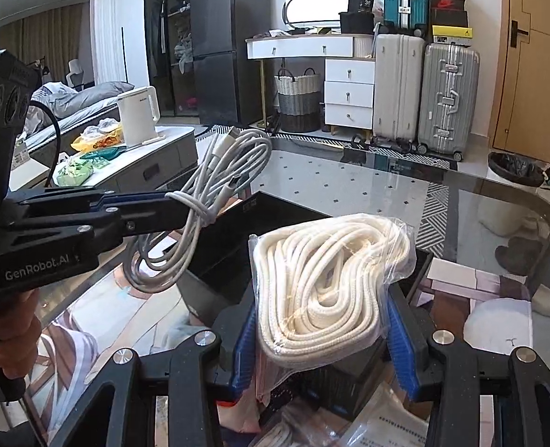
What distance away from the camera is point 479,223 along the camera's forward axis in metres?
0.335

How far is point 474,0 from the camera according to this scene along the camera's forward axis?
1194mm

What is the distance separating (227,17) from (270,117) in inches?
37.37

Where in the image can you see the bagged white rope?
(329, 277)

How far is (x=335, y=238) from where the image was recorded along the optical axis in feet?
0.381

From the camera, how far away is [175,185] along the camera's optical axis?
500 millimetres

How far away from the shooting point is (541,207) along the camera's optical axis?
1.143ft

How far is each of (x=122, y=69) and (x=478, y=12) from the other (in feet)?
11.926

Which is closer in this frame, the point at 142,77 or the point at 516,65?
the point at 516,65

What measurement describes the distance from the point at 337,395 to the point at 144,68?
338.9 cm

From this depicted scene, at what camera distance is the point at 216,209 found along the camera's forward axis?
0.169 m

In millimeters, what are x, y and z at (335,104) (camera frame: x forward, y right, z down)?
(1831, 393, -816)

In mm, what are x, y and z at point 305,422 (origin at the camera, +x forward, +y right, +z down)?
(167, 15, 140)

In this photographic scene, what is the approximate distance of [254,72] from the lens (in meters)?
2.151

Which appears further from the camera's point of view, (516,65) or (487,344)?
(516,65)

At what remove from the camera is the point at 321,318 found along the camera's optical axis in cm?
9.5

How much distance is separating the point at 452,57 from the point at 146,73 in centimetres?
289.5
